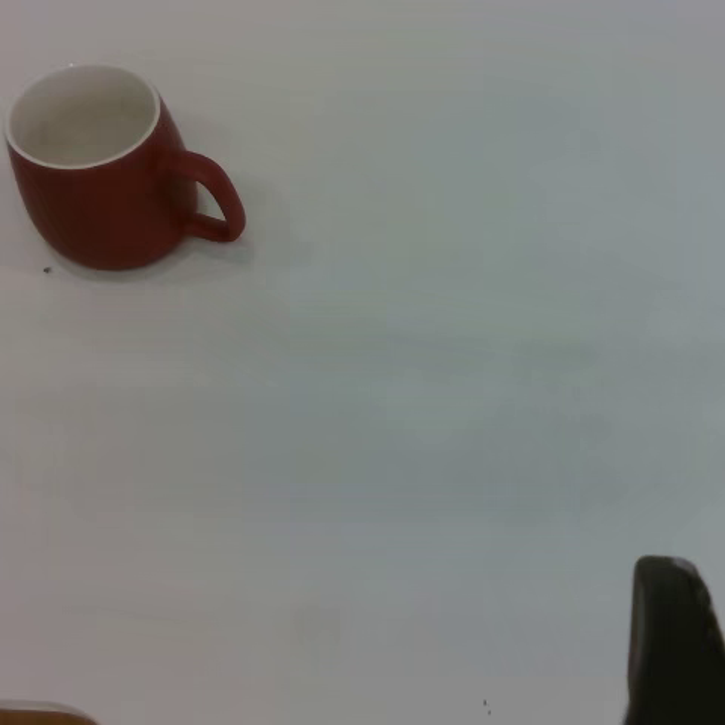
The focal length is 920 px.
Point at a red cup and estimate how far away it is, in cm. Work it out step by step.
Location: (100, 169)
Endpoints: (92, 65), (149, 264)
Span in the image = √((149 − 92)² + (264 − 65)²) = 207 px
Real span ≈ 11.1 cm
Distance = focal length × real span ÷ span in the image = 920 × 11.1 ÷ 207 = 49.3 cm
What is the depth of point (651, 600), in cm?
11.0
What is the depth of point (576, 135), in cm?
62.9
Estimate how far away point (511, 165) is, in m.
0.611
